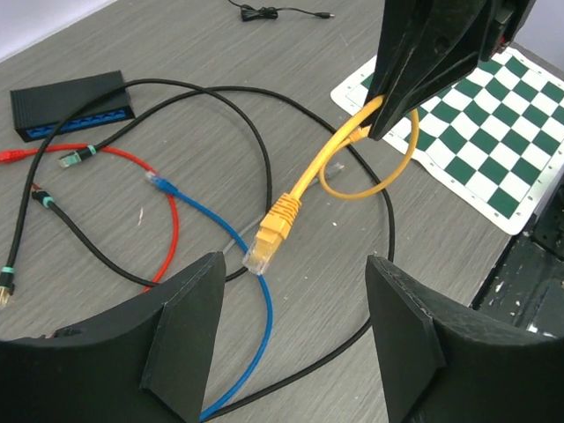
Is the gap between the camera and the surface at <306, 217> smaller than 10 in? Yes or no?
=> No.
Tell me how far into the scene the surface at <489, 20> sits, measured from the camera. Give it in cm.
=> Around 18.5 cm.
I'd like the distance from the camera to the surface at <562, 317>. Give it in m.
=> Around 0.450 m.
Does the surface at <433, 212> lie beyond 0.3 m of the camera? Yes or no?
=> Yes.
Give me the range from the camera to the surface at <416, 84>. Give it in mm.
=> Around 213 mm.
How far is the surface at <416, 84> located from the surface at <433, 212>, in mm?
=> Around 329 mm.
